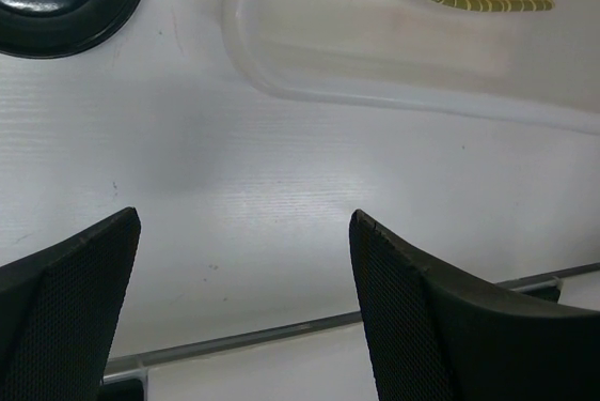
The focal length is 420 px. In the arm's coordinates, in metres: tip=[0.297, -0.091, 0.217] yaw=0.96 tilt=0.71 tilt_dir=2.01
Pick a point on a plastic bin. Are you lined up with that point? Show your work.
Plastic bin: at (326, 22)
Spot straight below the gripper: (148, 122)
Gap right in the image ~ 0.156 m
Gap up in the image ~ 0.079 m
Image right, in the arm's axes = (cos(yaw), sin(yaw)) = (cos(0.96), sin(0.96)) = (0.574, 0.819)
Image up, in the arm's axes = (-sin(yaw), cos(yaw)) = (-0.819, 0.574)
Move = gap right * image right + gap up * image up = 0.156 * (0.574, 0.819) + 0.079 * (-0.819, 0.574) = (0.025, 0.173) m
New position = tip + move = (0.297, -0.091) + (0.025, 0.173) = (0.322, 0.082) m
Distance to move = sqrt(0.025**2 + 0.173**2) = 0.175 m
Lined up (within 0.02 m)? 0.175 >= 0.02, so no
